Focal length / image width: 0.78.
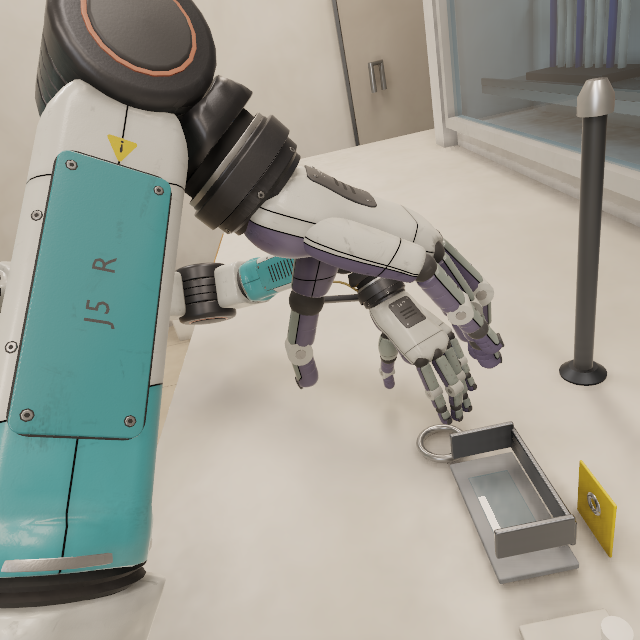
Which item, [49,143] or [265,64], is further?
[265,64]

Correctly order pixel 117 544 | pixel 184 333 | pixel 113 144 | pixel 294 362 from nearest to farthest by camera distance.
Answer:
pixel 117 544, pixel 113 144, pixel 294 362, pixel 184 333

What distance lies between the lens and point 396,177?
6.184 ft

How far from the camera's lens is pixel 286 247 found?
0.252 m

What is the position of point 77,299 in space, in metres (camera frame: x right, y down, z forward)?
(-0.087, -0.007, 0.179)

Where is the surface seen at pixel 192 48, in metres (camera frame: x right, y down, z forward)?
(-0.056, -0.119, 0.221)

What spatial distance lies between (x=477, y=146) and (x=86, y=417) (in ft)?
6.623

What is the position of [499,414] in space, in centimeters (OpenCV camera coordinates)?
(23.8, 12.5, 66.5)

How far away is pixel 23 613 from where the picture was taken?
14.8cm

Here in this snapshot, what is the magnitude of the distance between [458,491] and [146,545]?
462 mm

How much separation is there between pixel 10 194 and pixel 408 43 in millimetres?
2652

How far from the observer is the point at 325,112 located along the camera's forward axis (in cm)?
314.8

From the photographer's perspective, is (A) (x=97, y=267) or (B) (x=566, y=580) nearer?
(A) (x=97, y=267)

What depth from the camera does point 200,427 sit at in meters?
0.773

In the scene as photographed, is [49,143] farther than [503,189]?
No

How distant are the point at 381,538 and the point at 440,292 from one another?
0.371 metres

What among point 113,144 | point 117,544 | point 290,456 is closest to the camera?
point 117,544

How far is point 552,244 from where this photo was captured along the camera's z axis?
109.2cm

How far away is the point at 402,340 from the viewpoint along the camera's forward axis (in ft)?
2.002

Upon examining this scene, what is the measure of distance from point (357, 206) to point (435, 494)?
1.380 ft

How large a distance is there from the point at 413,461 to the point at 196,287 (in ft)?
1.430

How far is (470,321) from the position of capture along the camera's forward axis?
27.2cm

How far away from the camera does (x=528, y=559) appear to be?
0.471 meters
